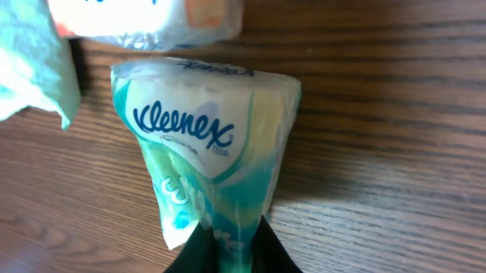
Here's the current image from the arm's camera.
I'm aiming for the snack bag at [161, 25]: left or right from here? Easy: left.
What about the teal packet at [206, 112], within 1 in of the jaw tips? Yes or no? no
